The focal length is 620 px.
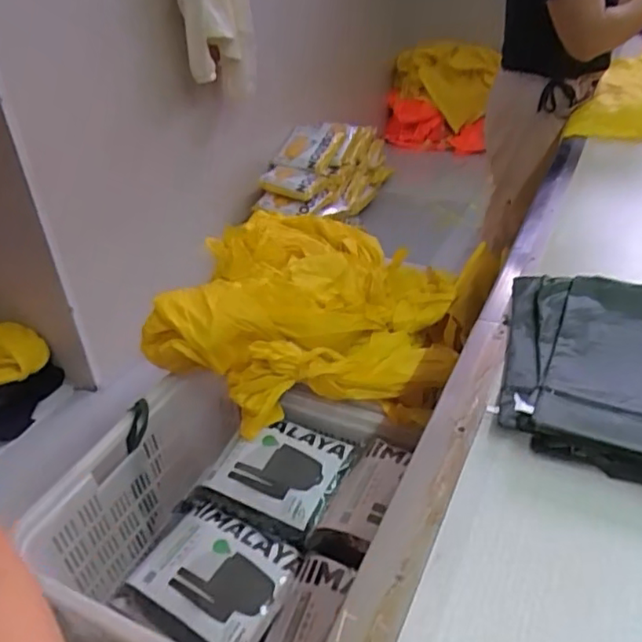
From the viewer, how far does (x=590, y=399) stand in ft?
2.084

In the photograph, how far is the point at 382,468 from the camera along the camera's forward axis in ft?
3.701

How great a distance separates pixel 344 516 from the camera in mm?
1066

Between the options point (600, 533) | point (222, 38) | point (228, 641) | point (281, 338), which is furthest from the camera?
point (222, 38)

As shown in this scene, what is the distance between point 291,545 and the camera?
43.64 inches

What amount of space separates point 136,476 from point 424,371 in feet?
2.104

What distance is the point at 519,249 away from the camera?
93.9 centimetres

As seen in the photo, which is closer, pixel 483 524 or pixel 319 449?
pixel 483 524

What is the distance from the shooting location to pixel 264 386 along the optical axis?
49.70 inches

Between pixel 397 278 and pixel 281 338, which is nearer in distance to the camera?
pixel 281 338

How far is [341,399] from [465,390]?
0.573 metres

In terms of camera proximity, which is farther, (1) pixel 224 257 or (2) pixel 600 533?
(1) pixel 224 257

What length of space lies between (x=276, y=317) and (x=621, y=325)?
0.725 metres

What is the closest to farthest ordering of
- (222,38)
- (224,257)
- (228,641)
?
(228,641), (224,257), (222,38)

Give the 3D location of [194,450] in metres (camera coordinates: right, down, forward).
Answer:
(-0.300, 0.306, 1.458)

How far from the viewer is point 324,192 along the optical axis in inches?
93.41

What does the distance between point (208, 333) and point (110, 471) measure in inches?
13.18

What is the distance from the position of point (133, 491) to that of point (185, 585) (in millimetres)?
304

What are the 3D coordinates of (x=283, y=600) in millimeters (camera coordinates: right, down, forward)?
(-62, 465, 1027)

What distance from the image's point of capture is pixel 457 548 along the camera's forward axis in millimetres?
522

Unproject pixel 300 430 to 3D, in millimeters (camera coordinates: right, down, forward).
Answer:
(-43, 224, 1262)

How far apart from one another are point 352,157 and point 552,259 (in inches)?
72.36

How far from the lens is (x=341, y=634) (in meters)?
0.466
